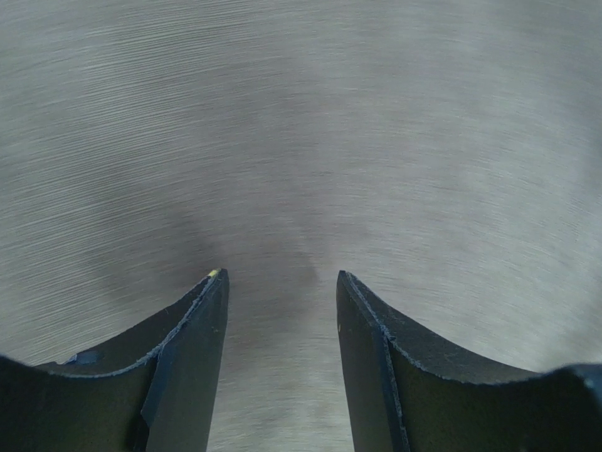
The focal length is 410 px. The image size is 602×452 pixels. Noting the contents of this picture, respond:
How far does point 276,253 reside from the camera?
161mm

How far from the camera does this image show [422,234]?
0.185 meters

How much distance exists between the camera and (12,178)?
125 millimetres

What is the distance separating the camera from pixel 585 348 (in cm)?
23.0

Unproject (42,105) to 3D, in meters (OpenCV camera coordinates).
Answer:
(-0.083, -0.039, 0.126)

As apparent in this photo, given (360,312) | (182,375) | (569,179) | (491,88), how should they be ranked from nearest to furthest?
(182,375) → (360,312) → (491,88) → (569,179)

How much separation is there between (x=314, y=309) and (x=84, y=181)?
0.325 feet

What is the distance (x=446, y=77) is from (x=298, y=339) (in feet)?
0.429

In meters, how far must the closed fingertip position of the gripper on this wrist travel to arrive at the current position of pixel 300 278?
0.018

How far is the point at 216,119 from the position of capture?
5.70 inches

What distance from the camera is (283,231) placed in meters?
0.161

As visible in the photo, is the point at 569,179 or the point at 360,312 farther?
the point at 569,179

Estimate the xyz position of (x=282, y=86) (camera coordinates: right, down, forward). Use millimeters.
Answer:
(-7, -53, 155)

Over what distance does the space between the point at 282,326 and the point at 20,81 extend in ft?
0.408

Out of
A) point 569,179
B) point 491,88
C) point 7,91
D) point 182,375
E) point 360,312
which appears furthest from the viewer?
point 569,179

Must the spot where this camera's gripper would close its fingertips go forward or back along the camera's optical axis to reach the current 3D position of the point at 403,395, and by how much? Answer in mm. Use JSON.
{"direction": "back", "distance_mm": 82}

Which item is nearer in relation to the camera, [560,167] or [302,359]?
[302,359]

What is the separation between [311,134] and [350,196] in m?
0.030

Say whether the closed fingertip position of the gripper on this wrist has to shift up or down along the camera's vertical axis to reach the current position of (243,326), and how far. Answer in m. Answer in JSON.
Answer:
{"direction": "down", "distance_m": 0.019}

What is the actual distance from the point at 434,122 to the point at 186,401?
0.501 ft

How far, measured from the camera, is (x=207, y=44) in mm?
142

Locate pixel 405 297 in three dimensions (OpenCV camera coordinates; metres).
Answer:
(0.047, 0.032, 0.184)

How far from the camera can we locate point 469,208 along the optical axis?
19.3 centimetres

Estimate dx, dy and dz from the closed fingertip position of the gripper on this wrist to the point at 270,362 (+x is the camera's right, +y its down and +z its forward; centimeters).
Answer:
(-0.5, 3.5, 1.5)

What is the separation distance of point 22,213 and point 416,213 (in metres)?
0.151

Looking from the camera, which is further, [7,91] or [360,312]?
[7,91]

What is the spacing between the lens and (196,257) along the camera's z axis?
0.475 ft
